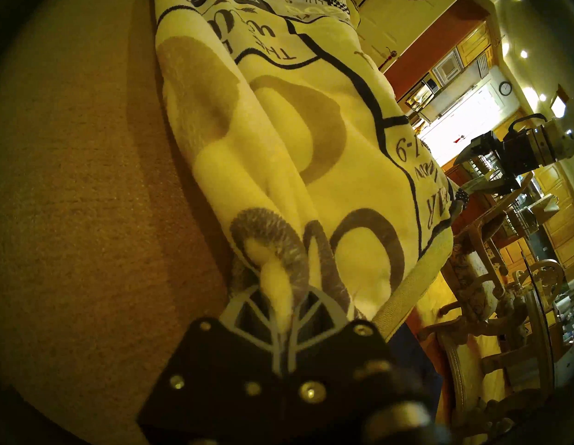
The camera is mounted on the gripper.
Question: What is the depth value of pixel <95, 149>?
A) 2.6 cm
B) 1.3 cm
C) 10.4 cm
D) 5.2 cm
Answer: C

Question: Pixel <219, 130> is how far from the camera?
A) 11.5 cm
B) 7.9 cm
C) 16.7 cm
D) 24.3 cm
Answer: A

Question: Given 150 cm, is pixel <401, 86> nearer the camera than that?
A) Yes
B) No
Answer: B

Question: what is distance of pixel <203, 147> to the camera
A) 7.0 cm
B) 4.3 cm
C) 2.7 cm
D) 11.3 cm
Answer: D

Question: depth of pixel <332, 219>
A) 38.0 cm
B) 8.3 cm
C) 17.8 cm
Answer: C

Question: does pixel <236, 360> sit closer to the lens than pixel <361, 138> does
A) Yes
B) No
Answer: A

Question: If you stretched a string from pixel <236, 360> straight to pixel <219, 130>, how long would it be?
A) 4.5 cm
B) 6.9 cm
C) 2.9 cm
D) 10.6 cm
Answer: D

